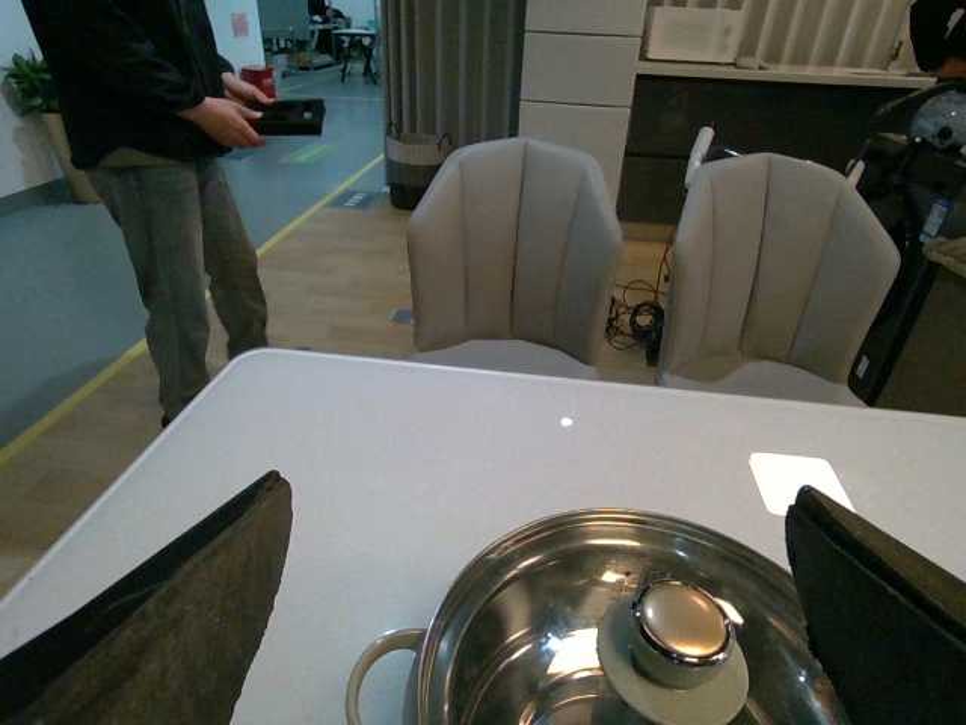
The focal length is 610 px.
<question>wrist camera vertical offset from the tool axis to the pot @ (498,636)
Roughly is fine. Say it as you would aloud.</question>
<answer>down by two hundred forty-nine millimetres</answer>
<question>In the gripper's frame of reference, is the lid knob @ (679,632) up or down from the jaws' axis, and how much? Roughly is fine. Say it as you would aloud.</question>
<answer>down by one hundred sixty-three millimetres</answer>
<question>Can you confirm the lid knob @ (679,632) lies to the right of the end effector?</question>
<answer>yes</answer>
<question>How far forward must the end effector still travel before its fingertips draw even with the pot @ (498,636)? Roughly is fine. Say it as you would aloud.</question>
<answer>one hundred fifty-six millimetres</answer>
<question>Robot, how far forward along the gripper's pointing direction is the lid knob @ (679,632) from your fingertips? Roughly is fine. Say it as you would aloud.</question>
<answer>ninety-five millimetres</answer>
